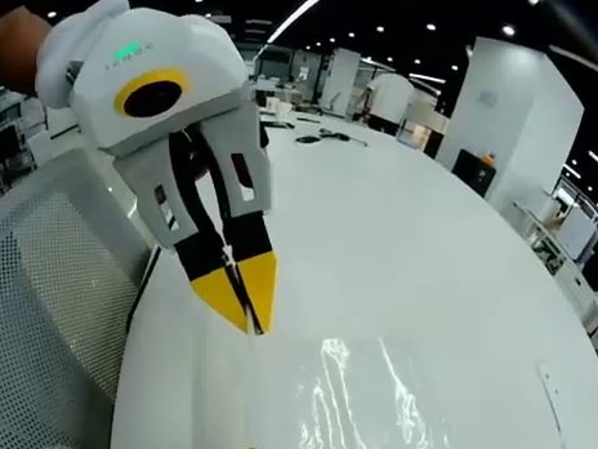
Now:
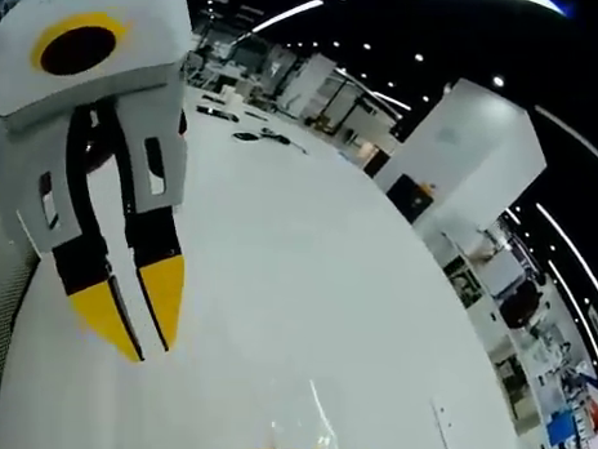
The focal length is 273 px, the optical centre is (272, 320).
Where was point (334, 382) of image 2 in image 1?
[449, 353]
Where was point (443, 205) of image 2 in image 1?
[507, 173]
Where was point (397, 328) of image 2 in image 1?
[495, 298]
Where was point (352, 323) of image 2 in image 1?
[454, 296]
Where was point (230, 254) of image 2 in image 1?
[329, 245]
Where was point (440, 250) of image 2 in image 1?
[517, 221]
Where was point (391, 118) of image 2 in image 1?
[431, 95]
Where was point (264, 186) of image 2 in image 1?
[341, 181]
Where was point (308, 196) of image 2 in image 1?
[383, 185]
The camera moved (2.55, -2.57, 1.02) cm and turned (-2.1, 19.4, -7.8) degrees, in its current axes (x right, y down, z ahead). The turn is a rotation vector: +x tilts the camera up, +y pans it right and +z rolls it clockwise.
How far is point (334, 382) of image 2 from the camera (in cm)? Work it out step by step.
Same point in image 1: (449, 353)
Lens distortion: too large to triangulate
Depth by eye ≈ 31.9 cm
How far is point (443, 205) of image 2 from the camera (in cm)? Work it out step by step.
Same point in image 1: (507, 173)
Lens distortion: too large to triangulate
Depth by eye ≈ 193.9 cm
